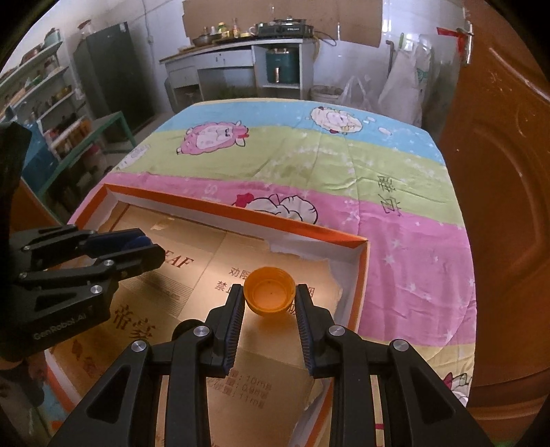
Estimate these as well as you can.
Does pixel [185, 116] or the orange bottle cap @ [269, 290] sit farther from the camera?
Pixel [185, 116]
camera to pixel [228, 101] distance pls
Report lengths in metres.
0.393 m
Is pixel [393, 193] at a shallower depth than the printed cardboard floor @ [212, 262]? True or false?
False
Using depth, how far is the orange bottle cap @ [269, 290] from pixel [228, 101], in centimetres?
43.3 cm
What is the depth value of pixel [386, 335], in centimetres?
12.4 cm
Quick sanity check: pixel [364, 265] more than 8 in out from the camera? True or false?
False
